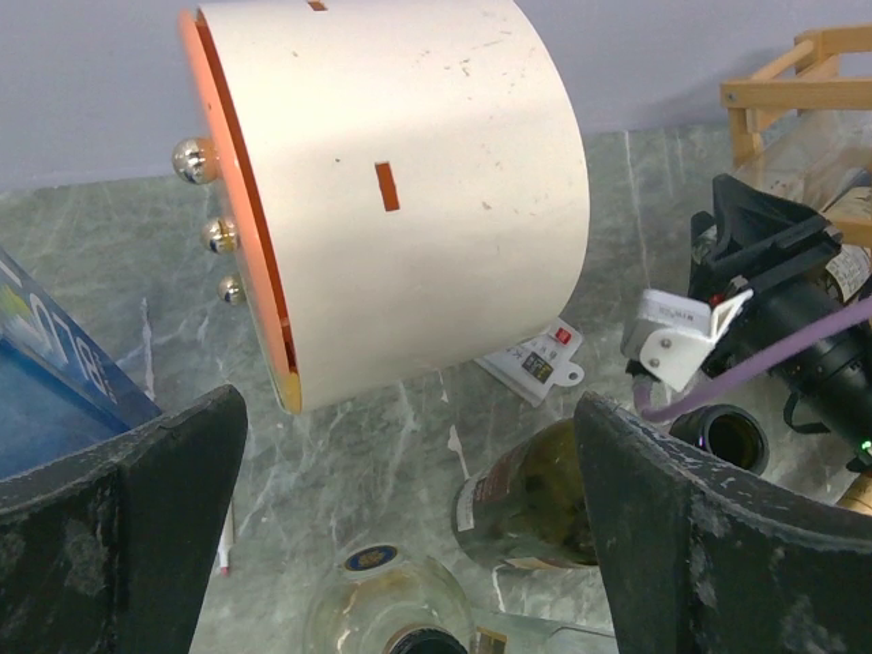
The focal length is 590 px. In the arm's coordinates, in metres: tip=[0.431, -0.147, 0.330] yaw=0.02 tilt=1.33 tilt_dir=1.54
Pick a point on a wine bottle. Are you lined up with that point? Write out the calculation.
Wine bottle: pixel (519, 514)
Going straight down, the gripper lands at: (344, 533)
Error right in the picture ≈ 0.079 m
Error up in the picture ≈ -0.006 m (measured parallel to the ground, though from here the point appears above the landing spot)
Picture right, in the arm's axes = (cos(yaw), sin(yaw)) = (cos(0.02), sin(0.02)) = (1.000, 0.020)
Picture up, in the arm's axes = (-sin(yaw), cos(yaw)) = (-0.020, 1.000)
Move = error right * picture right + error up * picture up = 0.079 * (1.000, 0.020) + (-0.006) * (-0.020, 1.000) = (0.079, -0.004) m
New position = tip + move = (0.431, -0.147) + (0.079, -0.004) = (0.510, -0.151) m
Distance to move = sqrt(0.079^2 + (-0.004)^2) = 0.079 m
Lined up (within 0.02 m)? 0.079 >= 0.02, so no
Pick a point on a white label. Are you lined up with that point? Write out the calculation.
White label: pixel (468, 521)
Going straight down, the gripper lands at: (344, 533)
Error right in the picture ≈ 0.079 m
Error up in the picture ≈ 0.004 m
Picture right, in the arm's axes = (cos(yaw), sin(yaw)) = (cos(0.02), sin(0.02)) = (1.000, 0.020)
Picture up, in the arm's axes = (-sin(yaw), cos(yaw)) = (-0.020, 1.000)
Move = error right * picture right + error up * picture up = 0.079 * (1.000, 0.020) + 0.004 * (-0.020, 1.000) = (0.079, 0.006) m
New position = tip + move = (0.431, -0.147) + (0.079, 0.006) = (0.510, -0.141) m
Distance to move = sqrt(0.079^2 + 0.006^2) = 0.079 m
Lined up (within 0.02 m)? 0.079 >= 0.02, so no
